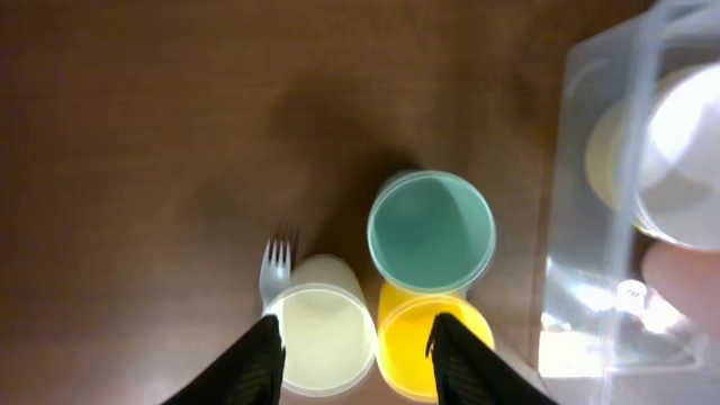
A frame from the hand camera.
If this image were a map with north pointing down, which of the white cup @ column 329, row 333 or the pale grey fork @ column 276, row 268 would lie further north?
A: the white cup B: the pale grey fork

A

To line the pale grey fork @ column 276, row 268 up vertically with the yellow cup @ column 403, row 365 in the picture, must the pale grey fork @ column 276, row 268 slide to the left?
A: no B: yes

A

